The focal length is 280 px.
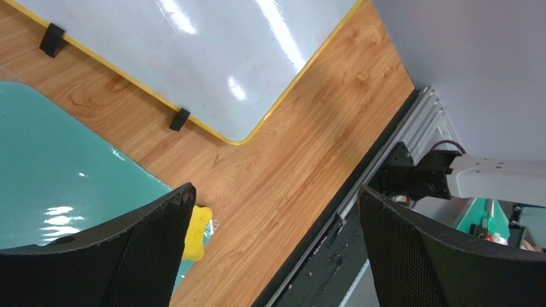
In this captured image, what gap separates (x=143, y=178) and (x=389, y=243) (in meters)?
0.328

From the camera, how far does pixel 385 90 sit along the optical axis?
629 mm

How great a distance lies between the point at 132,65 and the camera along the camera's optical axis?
12.63 inches

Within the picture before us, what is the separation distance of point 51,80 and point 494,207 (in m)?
1.072

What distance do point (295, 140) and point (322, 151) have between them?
0.213 feet

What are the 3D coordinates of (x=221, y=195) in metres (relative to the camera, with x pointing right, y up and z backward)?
(-0.083, -0.058, -0.411)

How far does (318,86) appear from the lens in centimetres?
52.2

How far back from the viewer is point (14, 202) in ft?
0.943

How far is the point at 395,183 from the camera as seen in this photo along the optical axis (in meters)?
0.556

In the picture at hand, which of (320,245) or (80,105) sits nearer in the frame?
(80,105)

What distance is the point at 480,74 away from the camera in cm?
62.8

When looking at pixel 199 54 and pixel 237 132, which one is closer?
pixel 199 54

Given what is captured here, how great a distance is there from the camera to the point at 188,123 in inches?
15.33

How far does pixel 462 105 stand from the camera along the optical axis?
708mm

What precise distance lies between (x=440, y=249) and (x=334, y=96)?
49.3 cm

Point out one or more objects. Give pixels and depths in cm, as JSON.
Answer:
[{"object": "whiteboard", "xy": [211, 51], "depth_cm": 33.3}]

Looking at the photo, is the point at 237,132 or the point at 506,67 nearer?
the point at 237,132

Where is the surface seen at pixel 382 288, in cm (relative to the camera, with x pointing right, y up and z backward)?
(4.3, -5.3, -11.1)
